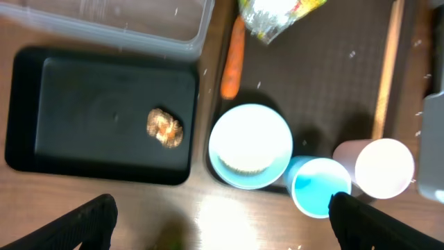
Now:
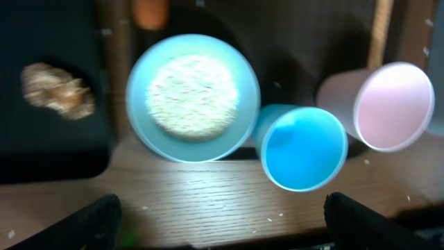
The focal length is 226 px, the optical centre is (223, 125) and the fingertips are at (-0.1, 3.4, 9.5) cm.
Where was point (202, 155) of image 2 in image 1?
[247, 184]
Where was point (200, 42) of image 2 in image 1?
[260, 110]
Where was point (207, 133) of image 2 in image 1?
[251, 170]
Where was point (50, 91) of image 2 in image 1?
[160, 127]
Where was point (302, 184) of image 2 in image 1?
[320, 213]
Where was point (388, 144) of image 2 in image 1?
[381, 194]
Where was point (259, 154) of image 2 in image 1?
[289, 187]
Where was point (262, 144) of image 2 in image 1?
[292, 180]
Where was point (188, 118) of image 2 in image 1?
[241, 158]
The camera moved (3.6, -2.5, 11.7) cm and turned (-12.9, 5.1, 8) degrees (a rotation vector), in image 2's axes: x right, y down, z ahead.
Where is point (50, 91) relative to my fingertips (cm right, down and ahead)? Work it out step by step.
In image 1: (160, 127)
Lens distortion: small
With the camera's turn undone = (160, 127) rotated by (12.9, -5.1, -8) degrees = (134, 86)
Shift in x = 134 − 50 = 84 px
Pixels from centre = 134 − 223 = -89 px
Depth = (focal length × move right − pixels from centre × move ahead) ÷ shift = (226 × 3.6 − (-89) × 11.7) ÷ 84 = (813.6 − (-1041.3)) ÷ 84 = 1854.9 ÷ 84 = 22.1 cm
Right of the camera ≈ -17.2 cm
Down from the camera ≈ -3.4 cm
Offset = (right, down, depth) − fingertips = (-17.2, -3.4, 22.1) − (-0.1, 3.4, 9.5) = (-17.1, -6.8, 12.6) cm
Would the fingertips close on that exact spot? no
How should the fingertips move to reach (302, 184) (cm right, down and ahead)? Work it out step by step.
In image 1: (320, 213)
Lens distortion: small
With the camera's turn undone = (320, 213) rotated by (12.9, -5.1, -8) degrees = (300, 145)
Shift in y = 145 − 184 = -39 px
Pixels from centre = 145 − 125 = 20 px
Depth = (focal length × move down − pixels from centre × move ahead) ÷ shift = (226 × (-2.5) − 20 × 11.7) ÷ (-39) = (-565 − 234) ÷ (-39) = -799 ÷ (-39) = 20.5 cm
Right of the camera = (x − centre x) × depth ÷ focal length = (302 − 223) × 20.5 ÷ 226 = 7.2 cm
Down from the camera = (y − centre y) × depth ÷ focal length = (184 − 125) × 20.5 ÷ 226 = 5.4 cm
Offset = (right, down, depth) − fingertips = (7.2, 5.4, 20.5) − (-0.1, 3.4, 9.5) = (7.3, 2.0, 11.0) cm
Would the fingertips close on that exact spot? no
